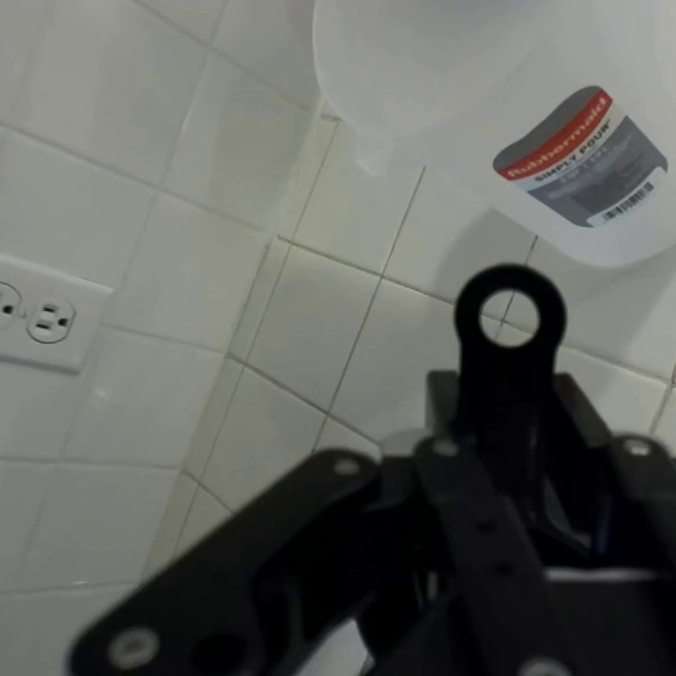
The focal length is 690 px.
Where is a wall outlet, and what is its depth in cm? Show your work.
Location: (13, 311)
Edges: (0, 357), (28, 261)
Size in the image = √((28 − 0)² + (357 − 261)²) = 100 px
Real size ≈ 7.0 cm
Depth = focal length × real size / size in the image = 690 × 7.0 / 100 = 48.3 cm
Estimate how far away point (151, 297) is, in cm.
54.8
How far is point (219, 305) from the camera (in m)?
0.597
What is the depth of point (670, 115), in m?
0.297
